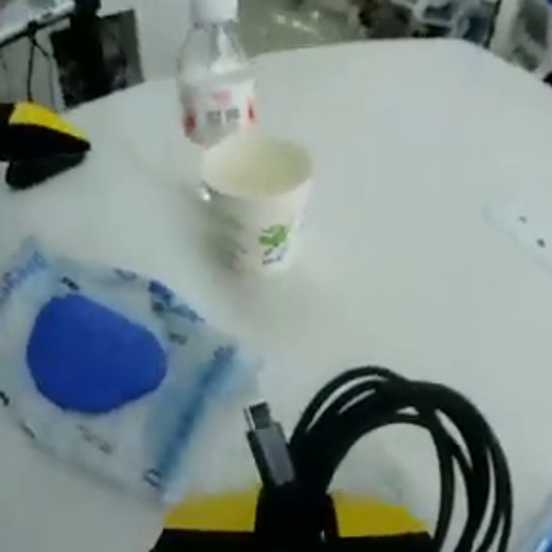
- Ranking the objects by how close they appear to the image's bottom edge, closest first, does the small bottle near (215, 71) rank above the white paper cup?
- No.
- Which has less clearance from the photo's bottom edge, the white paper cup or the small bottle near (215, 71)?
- The white paper cup.
